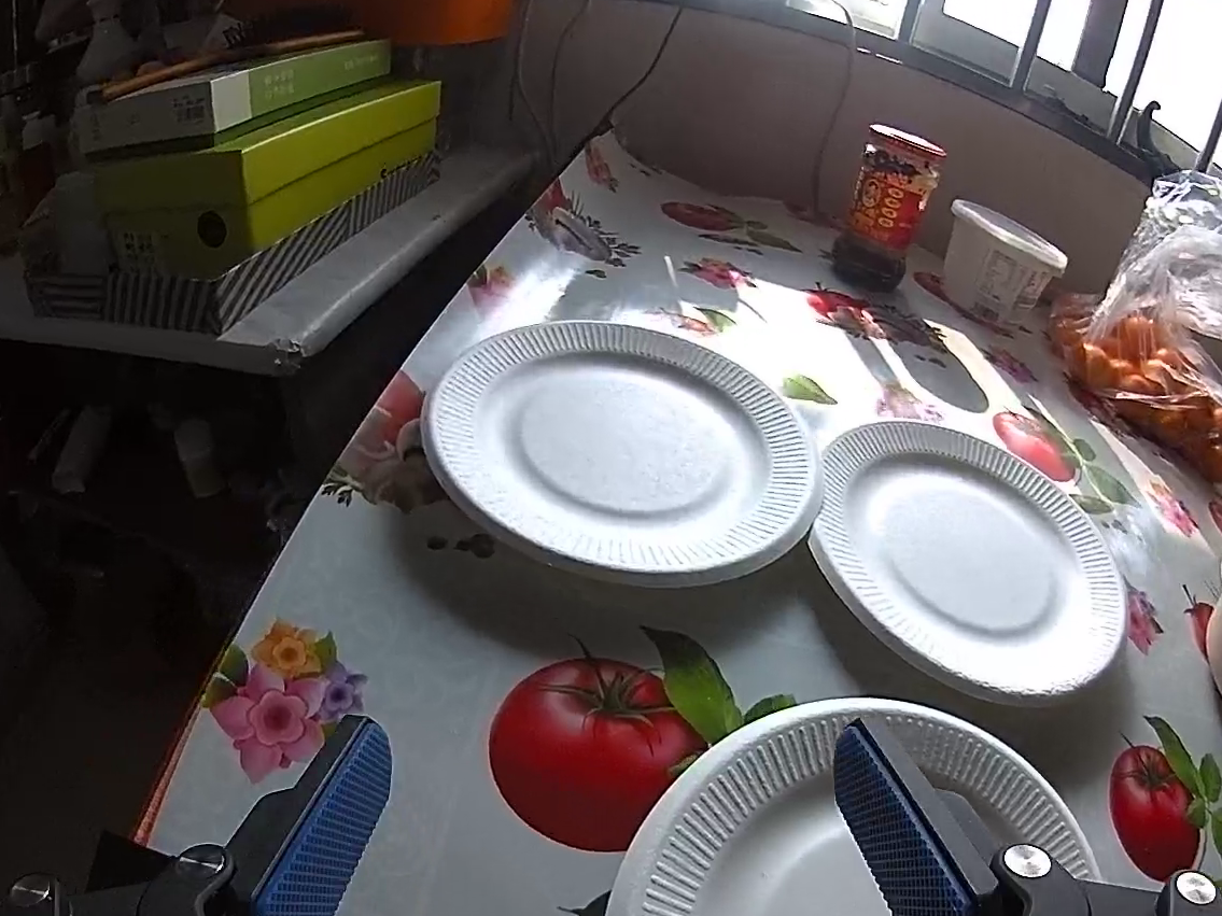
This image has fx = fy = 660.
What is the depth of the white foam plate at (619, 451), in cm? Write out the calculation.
Physical size ≈ 17.0 cm
Edge pixels: (424, 411), (819, 492)
Size in the image = √((819 − 424)² + (492 − 411)²) = 403 px
Distance from the camera = focal length × physical size ÷ size in the image = 660 × 17.0 ÷ 403 = 27.8 cm
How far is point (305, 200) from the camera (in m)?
0.366
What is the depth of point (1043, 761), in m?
0.211
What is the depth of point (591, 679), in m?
0.218
